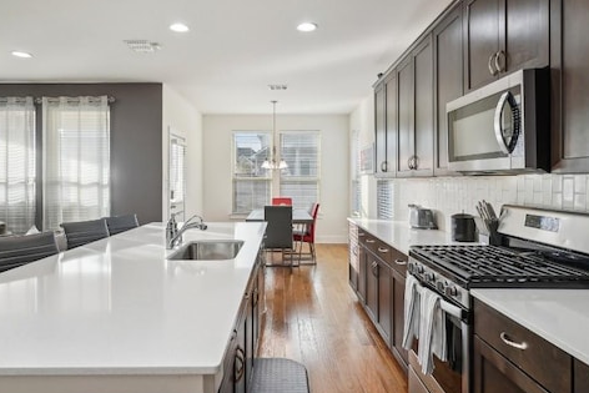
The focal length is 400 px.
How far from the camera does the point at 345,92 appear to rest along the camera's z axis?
19.0ft

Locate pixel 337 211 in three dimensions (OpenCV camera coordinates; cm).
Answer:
(85, 29, 798)

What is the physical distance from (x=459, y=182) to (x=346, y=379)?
1681 mm

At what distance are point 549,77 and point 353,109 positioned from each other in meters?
5.79

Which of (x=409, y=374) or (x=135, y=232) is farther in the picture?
(x=135, y=232)

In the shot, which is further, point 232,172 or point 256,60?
point 232,172

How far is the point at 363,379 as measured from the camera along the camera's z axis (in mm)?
2666

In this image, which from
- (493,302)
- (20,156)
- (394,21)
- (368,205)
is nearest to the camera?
(493,302)

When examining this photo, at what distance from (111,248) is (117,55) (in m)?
2.30

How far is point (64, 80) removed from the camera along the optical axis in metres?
4.89

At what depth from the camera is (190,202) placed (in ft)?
22.1

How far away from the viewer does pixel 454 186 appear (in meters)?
3.23

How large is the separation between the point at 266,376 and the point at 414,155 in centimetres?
190

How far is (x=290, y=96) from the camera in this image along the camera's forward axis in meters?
6.03

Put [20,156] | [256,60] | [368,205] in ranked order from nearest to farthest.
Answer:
[256,60] < [20,156] < [368,205]

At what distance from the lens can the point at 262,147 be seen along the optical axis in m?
7.85

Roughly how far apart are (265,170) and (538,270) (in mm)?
6394

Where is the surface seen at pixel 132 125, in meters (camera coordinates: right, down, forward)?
(-2.08, -0.92, 5.03)

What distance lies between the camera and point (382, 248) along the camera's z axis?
3.07 metres

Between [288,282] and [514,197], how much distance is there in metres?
3.25

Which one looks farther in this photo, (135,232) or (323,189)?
(323,189)

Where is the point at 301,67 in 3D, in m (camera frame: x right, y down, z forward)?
(0.07, -1.45, 4.41)

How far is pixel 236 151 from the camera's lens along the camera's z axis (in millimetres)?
7861
